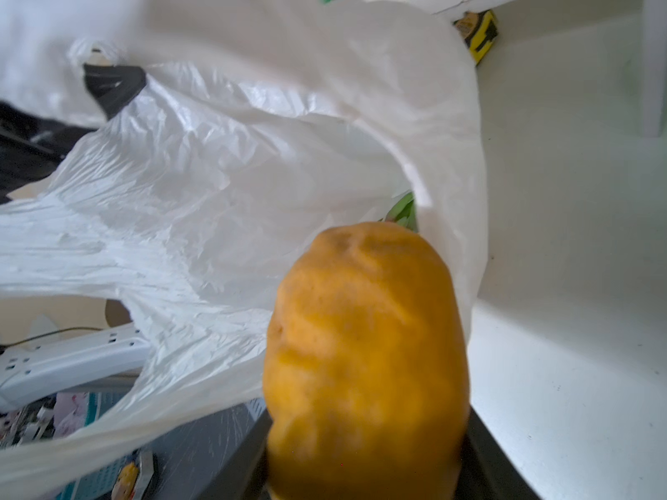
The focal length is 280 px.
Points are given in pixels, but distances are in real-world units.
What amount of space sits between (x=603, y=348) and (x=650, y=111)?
0.577ft

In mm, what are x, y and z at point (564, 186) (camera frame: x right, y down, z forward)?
(225, -58, 245)

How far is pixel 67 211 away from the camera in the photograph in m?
0.205

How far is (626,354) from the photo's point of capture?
18.5cm

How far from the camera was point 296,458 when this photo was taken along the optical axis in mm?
66

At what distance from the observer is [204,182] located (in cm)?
22.5

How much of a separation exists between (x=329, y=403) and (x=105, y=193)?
21.7cm

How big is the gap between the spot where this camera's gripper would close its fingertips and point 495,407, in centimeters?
21.6

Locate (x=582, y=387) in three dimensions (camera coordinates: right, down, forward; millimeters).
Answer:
(194, 101, 199)

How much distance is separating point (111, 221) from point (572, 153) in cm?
39.4

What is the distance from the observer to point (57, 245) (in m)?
0.210

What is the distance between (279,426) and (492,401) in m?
0.251

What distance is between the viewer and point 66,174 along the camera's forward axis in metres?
0.201

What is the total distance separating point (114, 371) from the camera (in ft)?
1.472

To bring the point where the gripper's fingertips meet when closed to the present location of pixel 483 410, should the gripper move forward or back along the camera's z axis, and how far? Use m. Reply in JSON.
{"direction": "forward", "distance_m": 0.151}

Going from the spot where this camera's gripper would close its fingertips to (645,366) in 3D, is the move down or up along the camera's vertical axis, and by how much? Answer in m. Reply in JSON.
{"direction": "down", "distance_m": 0.030}

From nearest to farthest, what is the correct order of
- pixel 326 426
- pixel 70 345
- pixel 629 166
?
pixel 326 426
pixel 629 166
pixel 70 345

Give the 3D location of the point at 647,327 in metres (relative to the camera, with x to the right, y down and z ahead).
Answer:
(0.231, 0.054, 0.180)

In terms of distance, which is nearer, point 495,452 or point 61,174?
point 495,452

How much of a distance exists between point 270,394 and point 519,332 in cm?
25.4

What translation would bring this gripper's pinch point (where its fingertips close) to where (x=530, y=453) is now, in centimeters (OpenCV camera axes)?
(14.9, 10.7, 11.7)

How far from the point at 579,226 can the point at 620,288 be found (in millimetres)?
59

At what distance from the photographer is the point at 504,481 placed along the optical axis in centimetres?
5.8

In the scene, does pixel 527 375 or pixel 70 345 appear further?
pixel 70 345

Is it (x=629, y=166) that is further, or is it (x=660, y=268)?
(x=629, y=166)

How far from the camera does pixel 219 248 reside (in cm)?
24.0

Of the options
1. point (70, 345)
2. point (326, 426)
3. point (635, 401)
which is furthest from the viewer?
point (70, 345)
